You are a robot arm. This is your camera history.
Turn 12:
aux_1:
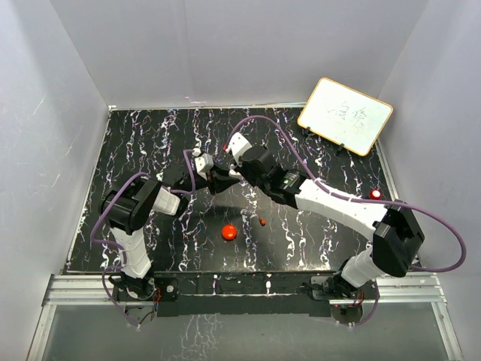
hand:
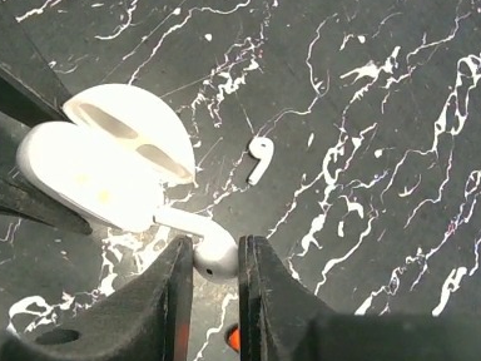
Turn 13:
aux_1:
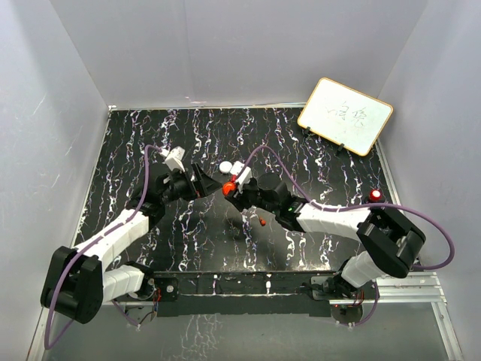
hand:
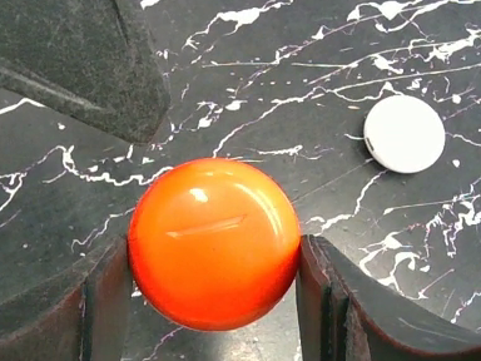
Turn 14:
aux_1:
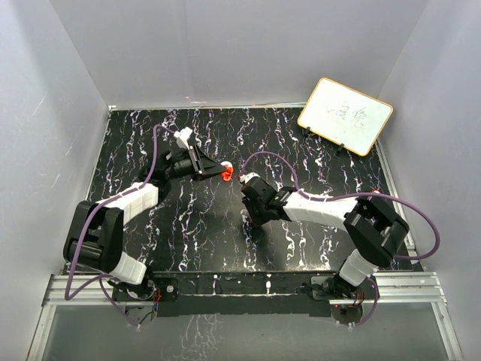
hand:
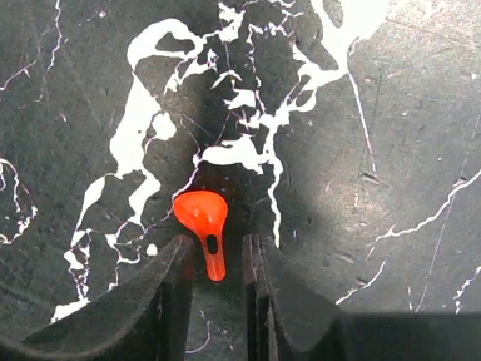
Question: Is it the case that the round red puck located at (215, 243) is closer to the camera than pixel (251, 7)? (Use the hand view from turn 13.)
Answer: Yes

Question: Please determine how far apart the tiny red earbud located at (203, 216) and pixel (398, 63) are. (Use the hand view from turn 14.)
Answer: 0.072 m

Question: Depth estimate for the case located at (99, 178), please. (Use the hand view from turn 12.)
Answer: 0.153 m

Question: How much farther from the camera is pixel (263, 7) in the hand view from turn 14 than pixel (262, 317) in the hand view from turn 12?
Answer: 0.053 m

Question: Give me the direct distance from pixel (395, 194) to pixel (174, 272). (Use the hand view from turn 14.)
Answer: 0.078 m

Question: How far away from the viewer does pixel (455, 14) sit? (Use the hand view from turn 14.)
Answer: 0.134 m

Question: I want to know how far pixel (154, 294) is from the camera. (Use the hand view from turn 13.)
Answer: 0.134 m

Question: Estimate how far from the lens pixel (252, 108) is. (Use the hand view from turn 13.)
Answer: 0.305 m

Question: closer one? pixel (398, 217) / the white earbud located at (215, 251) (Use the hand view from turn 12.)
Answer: The white earbud located at (215, 251)

